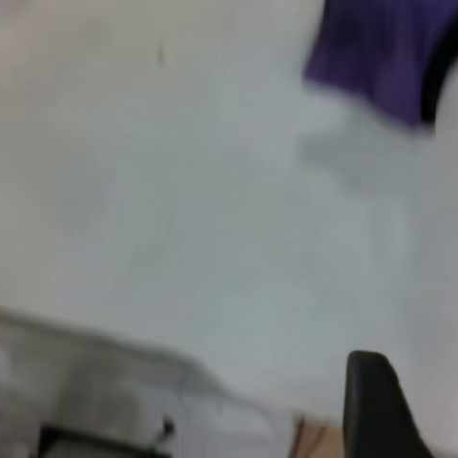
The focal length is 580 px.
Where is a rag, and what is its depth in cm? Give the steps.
Position in the image: (386, 52)
Edge pixels: (319, 26), (451, 66)
Span in the image = √((451 − 319)² + (66 − 26)²) = 138 px
Real span ≈ 9.0 cm
Distance from the camera = focal length × real span / span in the image = 580 × 9.0 / 138 = 37.8 cm
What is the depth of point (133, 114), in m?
0.434
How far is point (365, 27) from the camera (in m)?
0.381
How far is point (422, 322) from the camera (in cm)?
44.7
